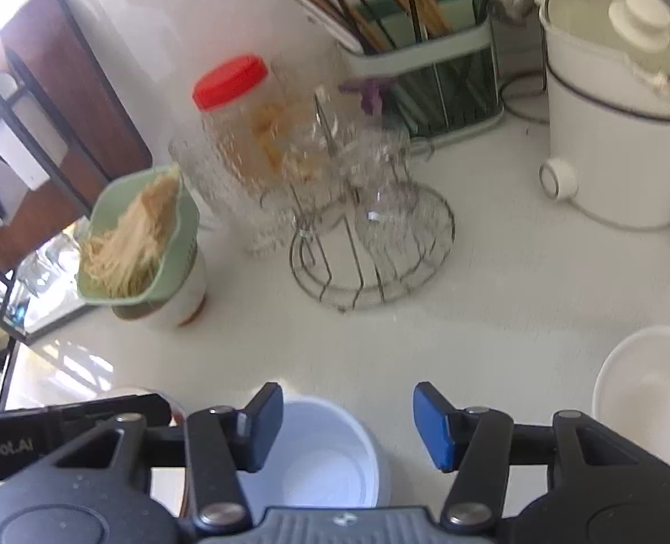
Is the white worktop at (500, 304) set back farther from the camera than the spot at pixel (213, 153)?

no

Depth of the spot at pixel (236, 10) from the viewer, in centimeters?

roughly 42.0 centimeters

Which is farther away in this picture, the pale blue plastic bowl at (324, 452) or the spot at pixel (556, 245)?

the spot at pixel (556, 245)

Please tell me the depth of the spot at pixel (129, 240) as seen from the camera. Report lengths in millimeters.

roughly 343 millimeters

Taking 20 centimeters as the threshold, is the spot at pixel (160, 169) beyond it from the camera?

yes

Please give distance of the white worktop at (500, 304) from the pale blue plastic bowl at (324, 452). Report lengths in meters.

roughly 0.186 meters

